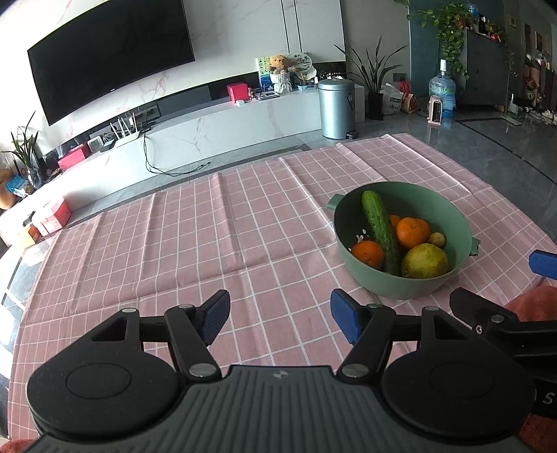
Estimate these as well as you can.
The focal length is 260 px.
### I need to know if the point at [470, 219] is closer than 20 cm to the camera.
no

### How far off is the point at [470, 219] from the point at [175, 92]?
190 cm

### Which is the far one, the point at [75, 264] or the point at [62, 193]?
the point at [62, 193]

